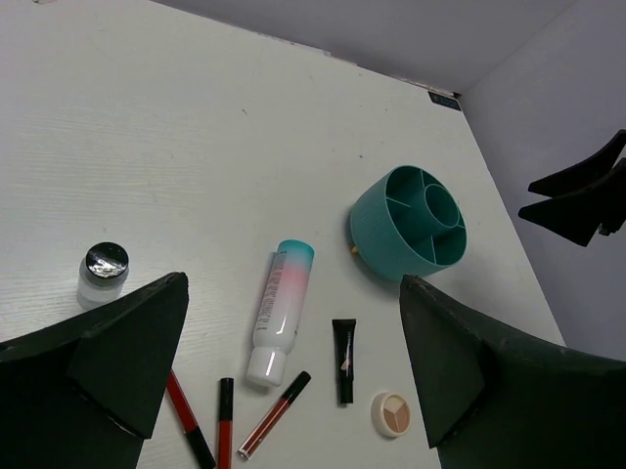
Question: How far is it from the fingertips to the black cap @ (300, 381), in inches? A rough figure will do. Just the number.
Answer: 12

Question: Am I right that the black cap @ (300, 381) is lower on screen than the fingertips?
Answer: yes

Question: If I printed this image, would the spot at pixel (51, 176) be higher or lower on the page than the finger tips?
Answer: higher

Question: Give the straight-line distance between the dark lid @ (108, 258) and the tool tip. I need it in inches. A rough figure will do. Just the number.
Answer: 8

